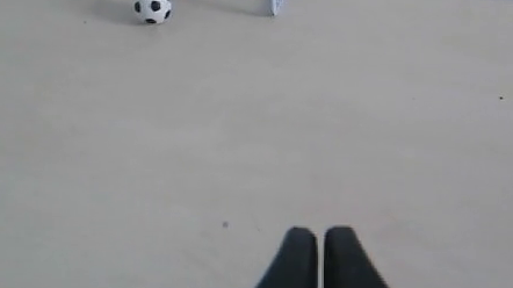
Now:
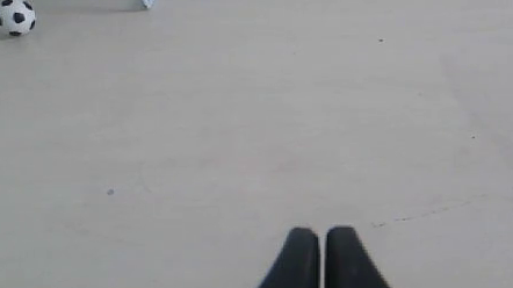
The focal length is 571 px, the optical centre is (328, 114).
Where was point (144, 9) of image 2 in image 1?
[271, 16]
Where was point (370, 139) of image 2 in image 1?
[476, 220]
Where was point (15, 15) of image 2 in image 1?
[153, 3]
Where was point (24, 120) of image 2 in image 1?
[155, 125]
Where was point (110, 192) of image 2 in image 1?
[225, 224]
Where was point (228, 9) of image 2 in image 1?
[351, 29]
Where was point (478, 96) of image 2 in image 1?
out of view
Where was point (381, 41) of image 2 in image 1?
[501, 99]
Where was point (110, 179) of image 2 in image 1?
[226, 210]
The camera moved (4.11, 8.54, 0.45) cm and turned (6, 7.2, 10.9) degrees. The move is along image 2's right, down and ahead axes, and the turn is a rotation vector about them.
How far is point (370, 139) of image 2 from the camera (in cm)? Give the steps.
Same point in image 1: (476, 220)
Lens distortion: small
With the camera's turn undone = (476, 220) rotated by (-6, -7.2, -10.9) degrees = (427, 256)
Shift in y = 256 − 139 = 117 px
Pixels from centre = 256 − 114 = 142 px
Depth = (focal length × move down − pixels from centre × move ahead) ÷ shift = (571 × 8.54 − 142 × 0.45) ÷ 117 = (4876.34 − 63.9) ÷ 117 = 4812.44 ÷ 117 = 41.1 cm
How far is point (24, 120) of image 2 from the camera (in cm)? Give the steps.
Same point in image 1: (155, 125)
Lens distortion: small
With the camera's turn undone = (155, 125) rotated by (-6, -7.2, -10.9) degrees = (83, 229)
Shift in y = 229 − 120 = 109 px
Pixels from centre = 229 − 114 = 115 px
Depth = (focal length × move down − pixels from centre × move ahead) ÷ shift = (571 × 8.54 − 115 × 0.45) ÷ 109 = (4876.34 − 51.75) ÷ 109 = 4824.59 ÷ 109 = 44.3 cm
